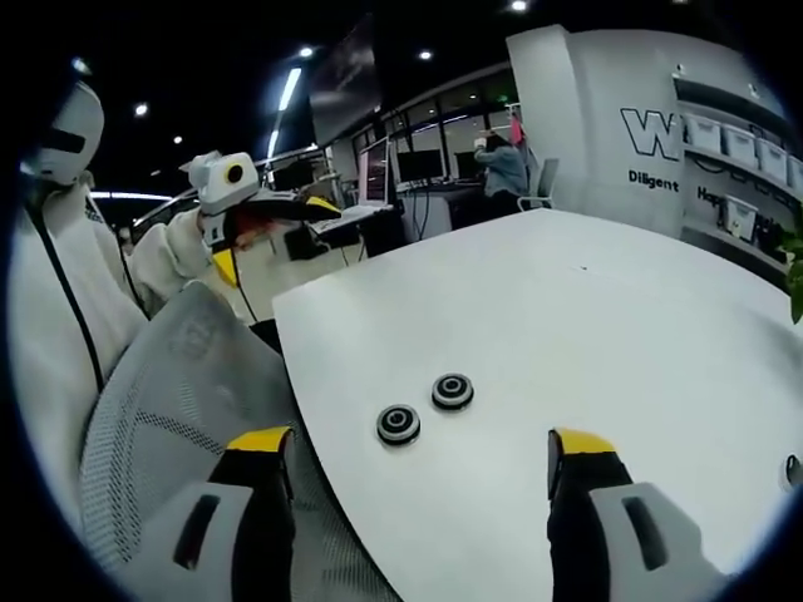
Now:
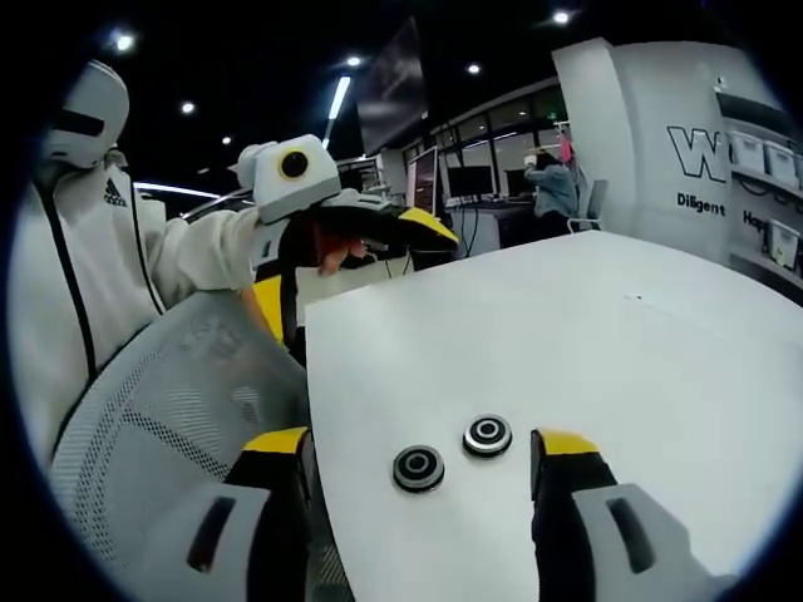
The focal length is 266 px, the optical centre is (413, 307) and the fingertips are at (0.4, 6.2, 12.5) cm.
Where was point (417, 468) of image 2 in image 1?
[397, 423]
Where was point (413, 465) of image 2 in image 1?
[393, 421]
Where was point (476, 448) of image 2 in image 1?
[443, 402]
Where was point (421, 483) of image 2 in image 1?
[401, 436]
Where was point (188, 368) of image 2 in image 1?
[183, 363]
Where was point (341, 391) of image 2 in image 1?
[318, 369]
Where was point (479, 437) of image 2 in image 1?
[445, 392]
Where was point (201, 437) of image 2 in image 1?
[204, 424]
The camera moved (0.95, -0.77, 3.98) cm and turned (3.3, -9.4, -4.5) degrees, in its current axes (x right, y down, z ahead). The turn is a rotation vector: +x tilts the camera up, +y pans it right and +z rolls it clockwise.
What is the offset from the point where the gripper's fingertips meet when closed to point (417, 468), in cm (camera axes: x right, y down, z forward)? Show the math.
Same point in image 1: (397, 423)
Lens distortion: too large to triangulate
Estimated depth ≈ 18.3 cm
Right of the camera ≈ 0.3 cm
Down from the camera ≈ 12.7 cm
From the fingertips = (right, down, depth) - fingertips = (0.3, 12.7, 18.3) - (0.4, 6.2, 12.5) = (-0.1, 6.5, 5.8) cm
Between the fingers? no
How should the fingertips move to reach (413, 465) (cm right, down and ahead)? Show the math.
Same point in image 1: (393, 421)
Lens distortion: too large to triangulate
Estimated depth ≈ 18.6 cm
Right of the camera ≈ 0.0 cm
Down from the camera ≈ 12.7 cm
From the fingertips = (right, down, depth) - fingertips = (0.0, 12.7, 18.6) - (0.4, 6.2, 12.5) = (-0.4, 6.5, 6.1) cm
Between the fingers? no
